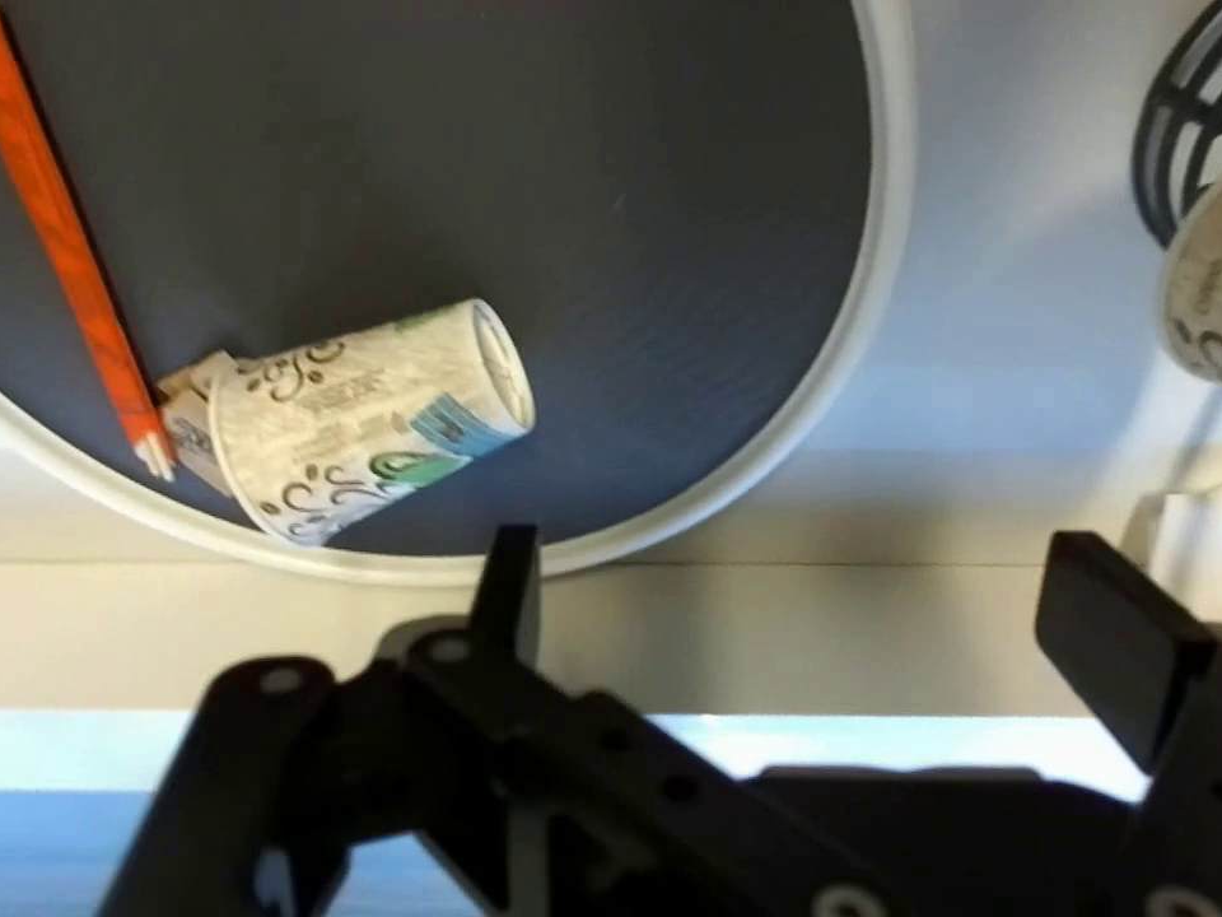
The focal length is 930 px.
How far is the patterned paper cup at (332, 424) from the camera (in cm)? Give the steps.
True span ~ 13.2 cm
Endpoints: (227, 482), (505, 332)
Apparent span = sqrt((505 - 227)**2 + (482 - 332)**2) = 316 px
Depth = focal length * true span / apparent span = 930 * 13.2 / 316 = 38.8 cm
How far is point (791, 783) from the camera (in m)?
0.096
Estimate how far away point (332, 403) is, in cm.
37.0
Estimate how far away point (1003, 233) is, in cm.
40.0
